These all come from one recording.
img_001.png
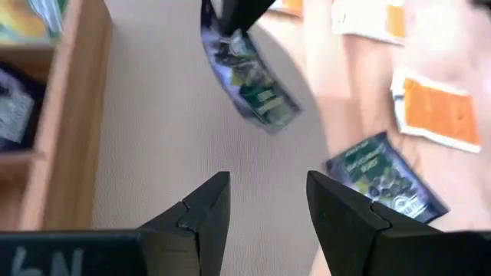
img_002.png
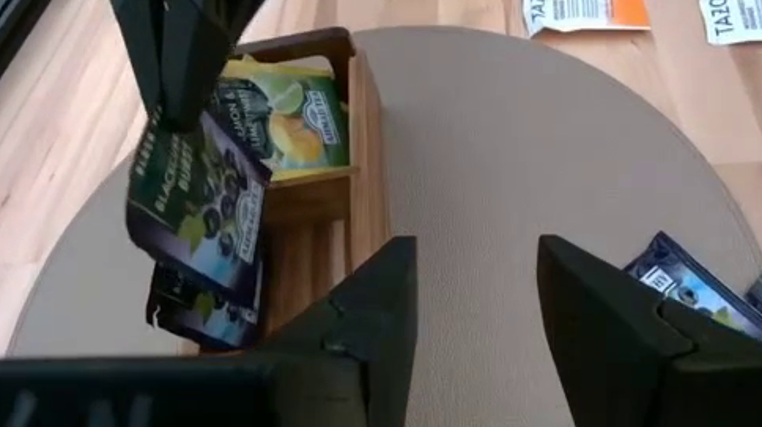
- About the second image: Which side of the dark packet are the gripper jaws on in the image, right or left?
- Right.
